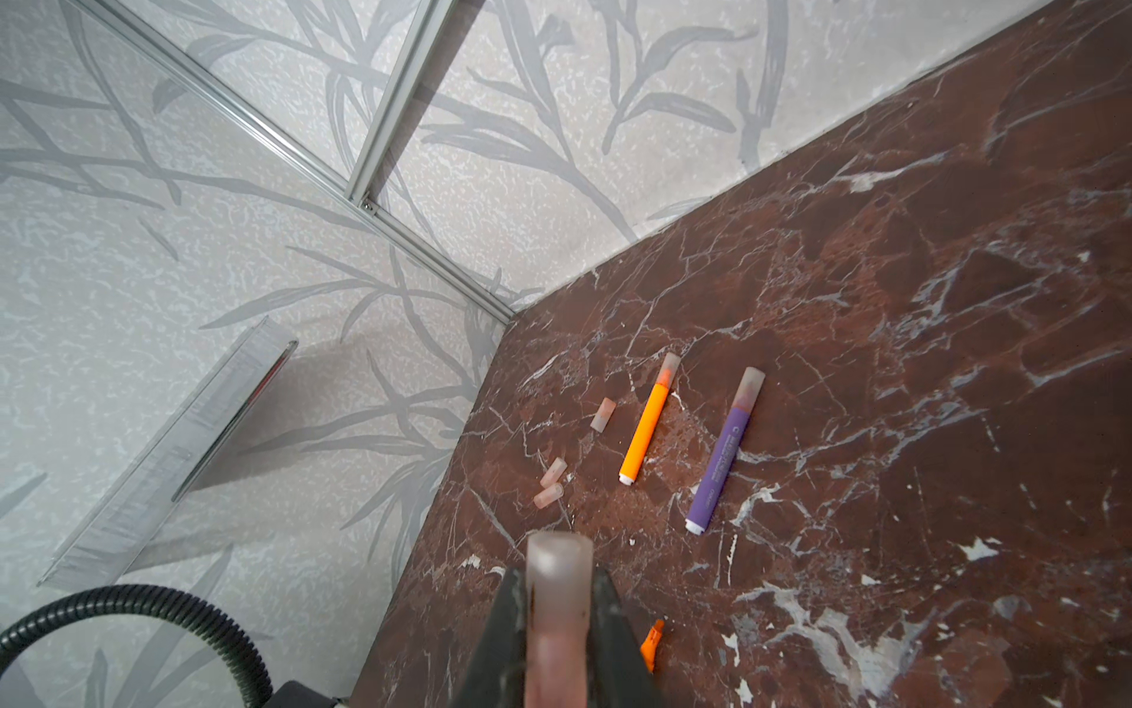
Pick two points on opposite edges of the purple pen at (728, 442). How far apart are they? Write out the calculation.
Physical span ≈ 13.4 cm
Opposite edges: (692, 532), (758, 369)
Span in pixels = sqrt((758 - 692)^2 + (532 - 369)^2) = 176 px
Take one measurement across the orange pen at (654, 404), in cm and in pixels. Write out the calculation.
Physical span ≈ 13.5 cm
Opposite edges: (624, 484), (673, 354)
Span in pixels = sqrt((673 - 624)^2 + (484 - 354)^2) = 139 px
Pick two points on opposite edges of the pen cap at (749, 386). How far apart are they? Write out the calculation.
Physical span ≈ 3.5 cm
Opposite edges: (741, 409), (757, 369)
Span in pixels = sqrt((757 - 741)^2 + (409 - 369)^2) = 43 px
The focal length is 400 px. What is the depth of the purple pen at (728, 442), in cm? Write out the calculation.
Distance from the camera = focal length * physical span / span in pixels = 400 * 13.4 / 176 = 30.5 cm
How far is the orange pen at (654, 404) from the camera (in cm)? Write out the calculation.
Distance from the camera = focal length * physical span / span in pixels = 400 * 13.5 / 139 = 38.8 cm
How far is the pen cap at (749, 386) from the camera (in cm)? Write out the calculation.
Distance from the camera = focal length * physical span / span in pixels = 400 * 3.5 / 43 = 32.6 cm
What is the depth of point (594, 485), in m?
0.43
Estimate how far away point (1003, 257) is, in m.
0.25
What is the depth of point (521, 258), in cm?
80.6
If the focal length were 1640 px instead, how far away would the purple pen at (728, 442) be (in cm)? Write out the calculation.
Distance from the camera = focal length * physical span / span in pixels = 1640 * 13.4 / 176 = 124.9 cm
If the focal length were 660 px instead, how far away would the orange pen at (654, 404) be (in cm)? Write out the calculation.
Distance from the camera = focal length * physical span / span in pixels = 660 * 13.5 / 139 = 64.1 cm
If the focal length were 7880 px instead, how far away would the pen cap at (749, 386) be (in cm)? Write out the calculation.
Distance from the camera = focal length * physical span / span in pixels = 7880 * 3.5 / 43 = 641.4 cm
